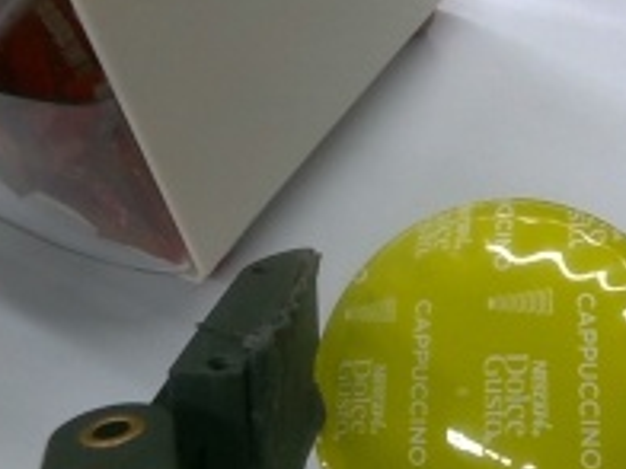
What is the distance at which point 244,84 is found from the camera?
0.545 ft

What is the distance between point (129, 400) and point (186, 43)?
9.7 centimetres

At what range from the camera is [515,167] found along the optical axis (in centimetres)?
22.1

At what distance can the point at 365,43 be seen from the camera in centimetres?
20.7

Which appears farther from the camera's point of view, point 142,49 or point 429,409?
point 142,49

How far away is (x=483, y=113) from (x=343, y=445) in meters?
0.17

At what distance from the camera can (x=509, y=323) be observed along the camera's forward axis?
85mm

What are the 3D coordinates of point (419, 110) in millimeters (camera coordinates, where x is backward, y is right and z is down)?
(-241, 38, -44)

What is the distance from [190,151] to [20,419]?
89 mm

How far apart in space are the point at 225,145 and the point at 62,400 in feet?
0.27

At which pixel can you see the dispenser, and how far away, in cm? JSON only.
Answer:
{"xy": [228, 27], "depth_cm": 15.3}

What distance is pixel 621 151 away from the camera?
0.22m

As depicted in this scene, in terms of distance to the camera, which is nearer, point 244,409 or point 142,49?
point 244,409

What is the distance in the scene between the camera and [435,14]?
0.27 meters

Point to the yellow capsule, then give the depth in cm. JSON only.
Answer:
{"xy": [512, 397], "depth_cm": 8.2}

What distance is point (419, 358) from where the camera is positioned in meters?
0.09

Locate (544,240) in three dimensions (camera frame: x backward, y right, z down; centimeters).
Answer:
(-8.6, 3.0, 0.1)

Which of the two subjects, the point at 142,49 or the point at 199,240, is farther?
the point at 199,240

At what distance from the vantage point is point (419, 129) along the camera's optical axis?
236 mm
